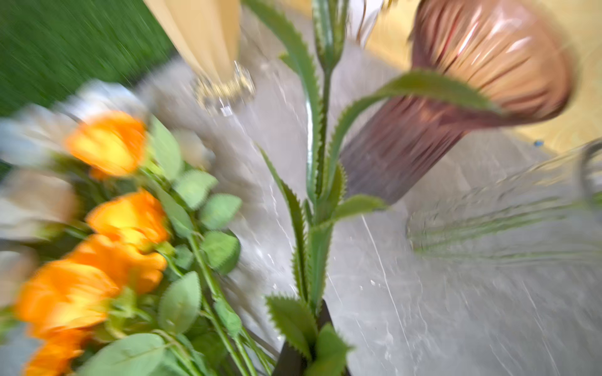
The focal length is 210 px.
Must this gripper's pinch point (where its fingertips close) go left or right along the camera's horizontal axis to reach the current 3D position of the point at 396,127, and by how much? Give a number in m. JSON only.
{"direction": "right", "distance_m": 0.076}

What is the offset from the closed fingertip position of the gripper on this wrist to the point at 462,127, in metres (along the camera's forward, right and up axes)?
(0.041, 0.098, 0.088)

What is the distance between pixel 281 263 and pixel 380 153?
0.174 m

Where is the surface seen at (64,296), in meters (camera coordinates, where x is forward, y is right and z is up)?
(0.163, -0.187, -0.077)

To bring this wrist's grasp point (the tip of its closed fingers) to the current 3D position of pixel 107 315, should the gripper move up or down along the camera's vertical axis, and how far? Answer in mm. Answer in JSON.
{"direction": "down", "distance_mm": 47}

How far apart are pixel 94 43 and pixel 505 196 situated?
55.8cm

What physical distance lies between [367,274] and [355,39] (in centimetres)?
40.7

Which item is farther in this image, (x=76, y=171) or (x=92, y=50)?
(x=92, y=50)

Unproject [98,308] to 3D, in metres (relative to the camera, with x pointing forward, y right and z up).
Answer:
(0.172, -0.170, -0.090)

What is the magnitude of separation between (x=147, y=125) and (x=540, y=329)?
0.582 metres

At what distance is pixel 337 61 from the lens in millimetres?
59

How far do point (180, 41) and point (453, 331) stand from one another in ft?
1.501

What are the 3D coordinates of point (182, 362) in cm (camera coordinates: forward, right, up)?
(18.9, -11.3, -14.5)

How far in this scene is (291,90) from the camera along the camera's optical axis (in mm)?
355

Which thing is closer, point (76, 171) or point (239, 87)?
point (76, 171)

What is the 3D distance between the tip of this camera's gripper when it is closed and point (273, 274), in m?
0.185

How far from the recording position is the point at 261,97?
1.126ft

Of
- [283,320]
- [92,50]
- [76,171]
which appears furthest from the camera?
[92,50]

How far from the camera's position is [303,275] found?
74mm

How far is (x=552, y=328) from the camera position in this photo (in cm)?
29.6

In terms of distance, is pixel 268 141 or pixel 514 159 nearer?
pixel 268 141

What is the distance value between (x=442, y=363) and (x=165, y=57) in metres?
0.560

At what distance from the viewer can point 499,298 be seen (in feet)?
0.980

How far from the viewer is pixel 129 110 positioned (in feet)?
0.834

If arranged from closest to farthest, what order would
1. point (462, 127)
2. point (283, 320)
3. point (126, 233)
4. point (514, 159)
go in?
point (283, 320) < point (462, 127) < point (126, 233) < point (514, 159)

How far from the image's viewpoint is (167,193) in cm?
22.3

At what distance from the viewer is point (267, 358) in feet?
0.767
